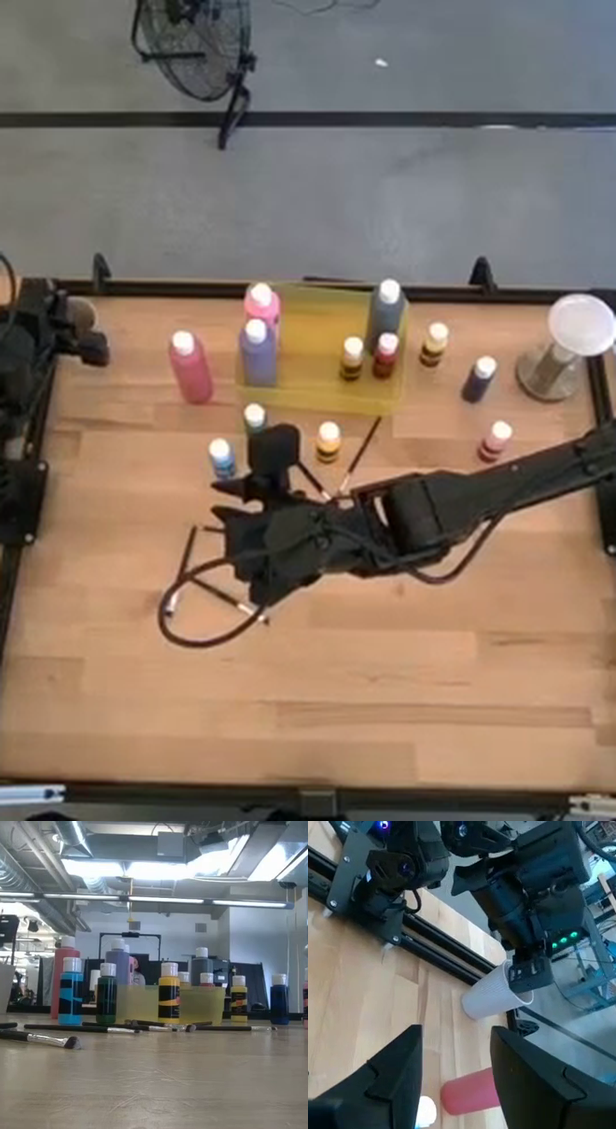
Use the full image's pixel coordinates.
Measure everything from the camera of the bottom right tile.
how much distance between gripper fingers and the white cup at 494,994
I estimate 408 millimetres.
